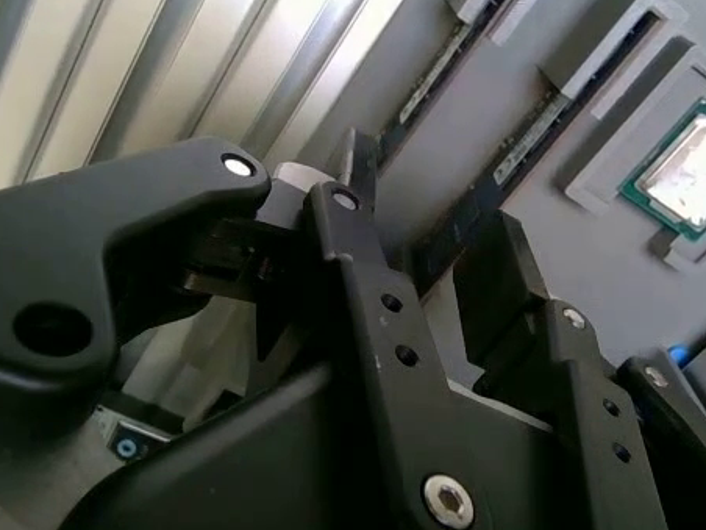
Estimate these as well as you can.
Operator: Could you estimate how far the surface at (491, 221) is from the camera, in metres?
Robot: About 0.158 meters.
Operator: Say the depth of the surface at (7, 60). Answer in metres.
Robot: About 0.191 meters.
Operator: How far from the camera would you say the surface at (16, 304) is, in metres?
Robot: About 0.064 meters.
Operator: Depth estimate for the surface at (463, 269), please. Answer in metres.
Robot: About 0.158 meters.
